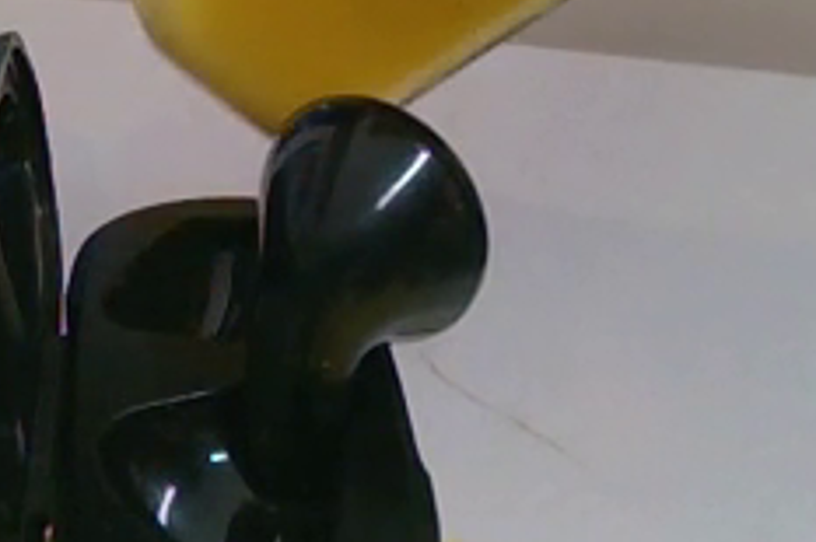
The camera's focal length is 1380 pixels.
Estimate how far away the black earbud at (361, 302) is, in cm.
8.0
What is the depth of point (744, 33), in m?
0.705
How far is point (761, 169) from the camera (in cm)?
56.0
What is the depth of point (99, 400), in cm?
7.9
